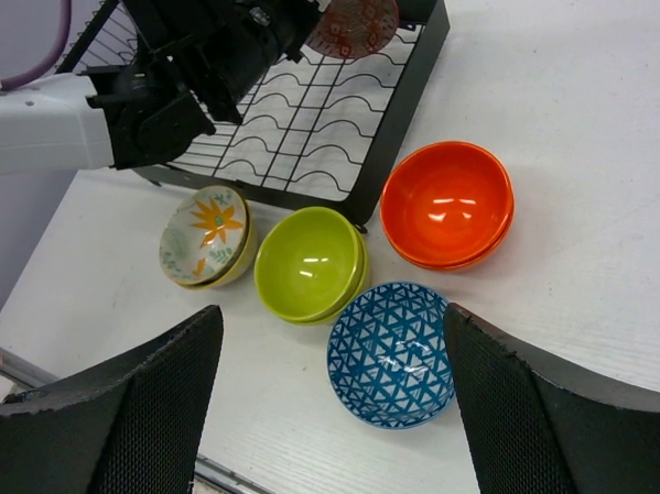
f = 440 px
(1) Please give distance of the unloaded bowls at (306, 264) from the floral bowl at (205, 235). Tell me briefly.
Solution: Around 161 millimeters, point to point.
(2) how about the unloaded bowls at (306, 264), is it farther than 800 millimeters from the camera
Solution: no
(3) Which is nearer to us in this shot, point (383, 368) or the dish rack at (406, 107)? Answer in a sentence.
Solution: The nearer one is point (383, 368).
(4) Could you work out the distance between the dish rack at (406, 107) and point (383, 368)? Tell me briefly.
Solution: Roughly 268 millimeters.
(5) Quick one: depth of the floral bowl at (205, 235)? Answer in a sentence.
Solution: The camera is 535 millimeters from the floral bowl at (205, 235).
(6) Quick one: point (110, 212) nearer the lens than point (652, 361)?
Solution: no
